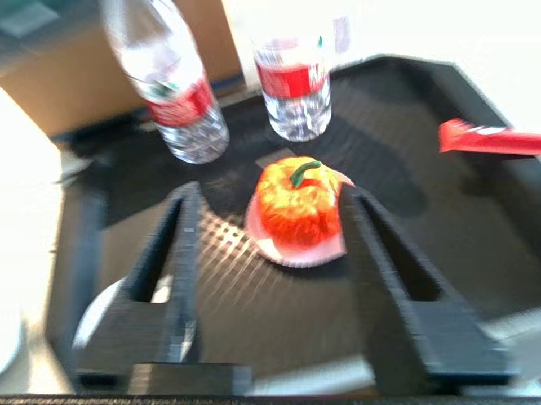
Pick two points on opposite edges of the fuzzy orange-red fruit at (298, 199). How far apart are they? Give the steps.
Physical size ≈ 8.2 cm
Edges: (298, 157), (298, 248)
Size in pixels = 248 - 157 = 91 px
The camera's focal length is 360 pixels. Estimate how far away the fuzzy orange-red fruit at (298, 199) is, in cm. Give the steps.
Distance from the camera = focal length · physical size / size in pixels = 360 · 8.2 / 91 = 32.4 cm
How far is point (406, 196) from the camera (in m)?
0.337
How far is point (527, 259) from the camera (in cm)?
28.2
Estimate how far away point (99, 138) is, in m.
0.480
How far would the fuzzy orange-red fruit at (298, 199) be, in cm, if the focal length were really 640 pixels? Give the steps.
Distance from the camera = focal length · physical size / size in pixels = 640 · 8.2 / 91 = 57.7 cm
